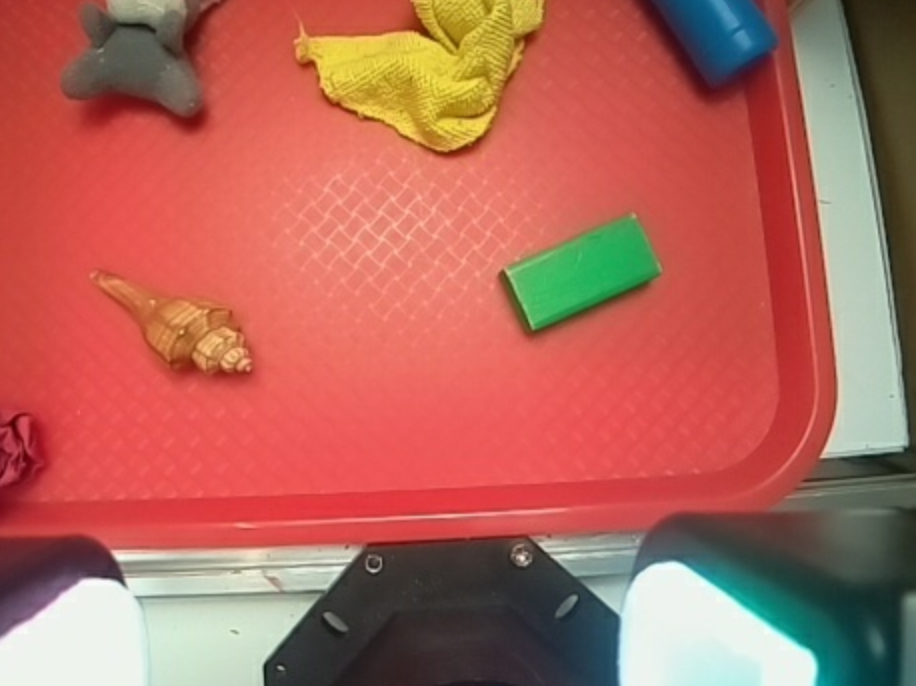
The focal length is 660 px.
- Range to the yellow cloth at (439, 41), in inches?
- Looks like 11.7 inches.
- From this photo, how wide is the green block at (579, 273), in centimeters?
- 3.0 centimeters wide.
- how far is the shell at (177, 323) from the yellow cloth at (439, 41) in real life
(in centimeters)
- I get 17.3 centimeters.
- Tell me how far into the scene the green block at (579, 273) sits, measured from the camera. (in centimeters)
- Maybe 28.0 centimeters.
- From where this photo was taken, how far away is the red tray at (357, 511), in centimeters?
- It's 27.3 centimeters away.
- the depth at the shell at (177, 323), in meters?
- That's 0.279 meters.
